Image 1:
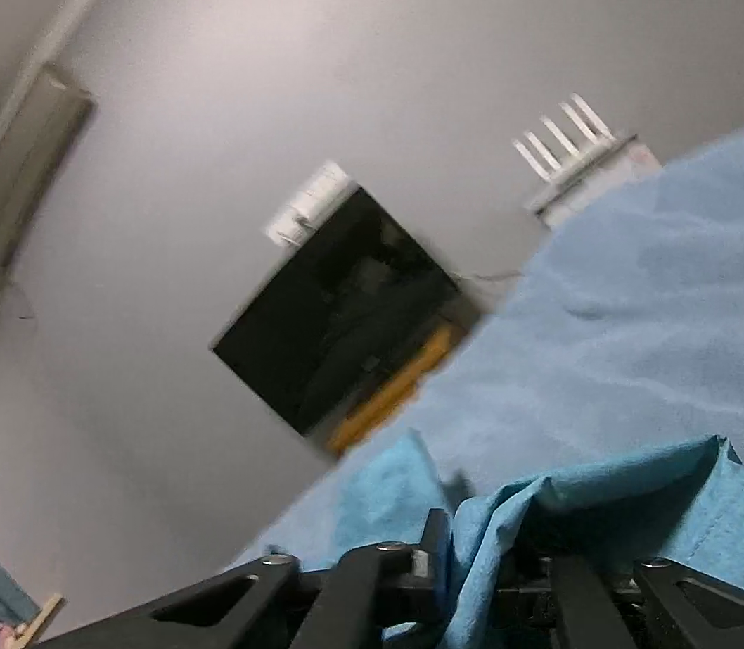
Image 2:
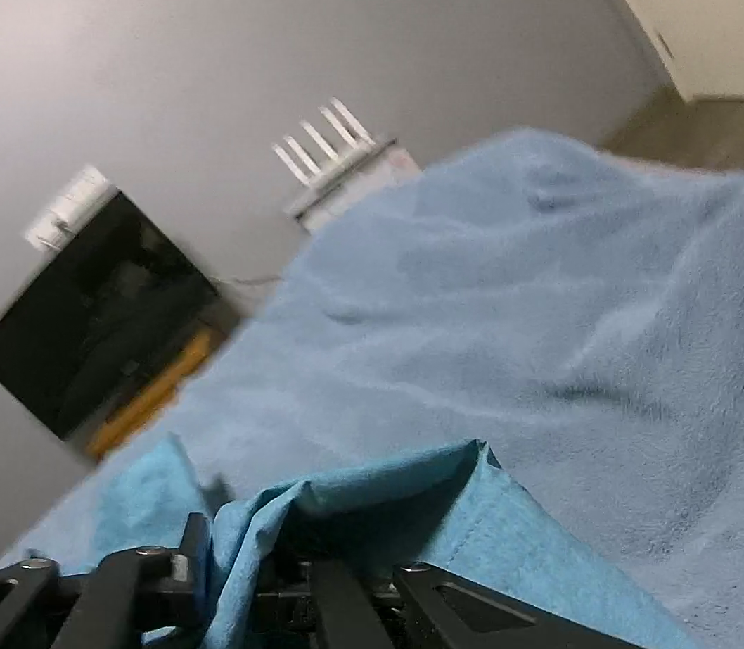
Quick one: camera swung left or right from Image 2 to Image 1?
left
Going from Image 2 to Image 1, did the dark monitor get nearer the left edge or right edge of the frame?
right edge
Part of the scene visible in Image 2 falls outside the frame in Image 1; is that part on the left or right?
right
